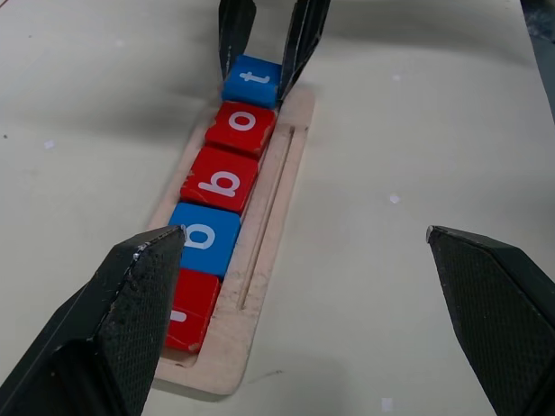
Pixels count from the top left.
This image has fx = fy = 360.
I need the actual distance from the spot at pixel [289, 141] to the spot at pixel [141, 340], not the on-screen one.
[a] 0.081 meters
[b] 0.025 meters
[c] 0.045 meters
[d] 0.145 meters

[d] 0.145 meters

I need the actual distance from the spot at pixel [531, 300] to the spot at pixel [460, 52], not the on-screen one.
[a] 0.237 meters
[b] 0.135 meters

[a] 0.237 meters

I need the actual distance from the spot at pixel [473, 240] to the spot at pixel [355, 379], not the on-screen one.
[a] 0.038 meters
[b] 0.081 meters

[b] 0.081 meters

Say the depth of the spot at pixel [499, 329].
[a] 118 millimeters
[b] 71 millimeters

[b] 71 millimeters

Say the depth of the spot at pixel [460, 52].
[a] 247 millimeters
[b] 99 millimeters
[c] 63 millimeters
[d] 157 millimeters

[a] 247 millimeters

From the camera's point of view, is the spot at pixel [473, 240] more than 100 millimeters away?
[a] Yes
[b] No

[b] No

